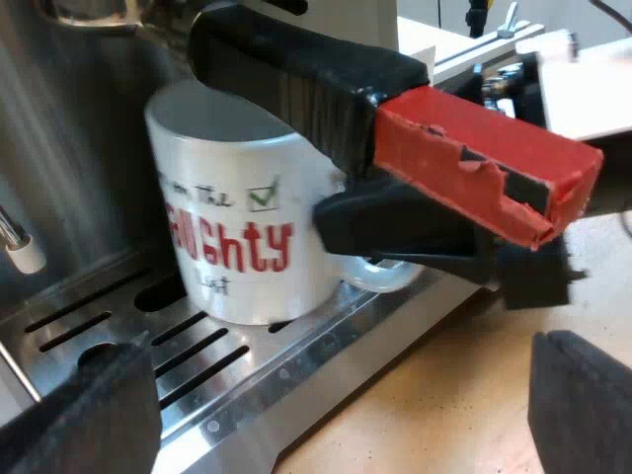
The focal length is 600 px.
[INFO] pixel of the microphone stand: Microphone stand not found.
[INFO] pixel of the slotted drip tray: (119,326)
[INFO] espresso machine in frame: Yes.
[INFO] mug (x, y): (237,237)
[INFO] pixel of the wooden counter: (443,396)
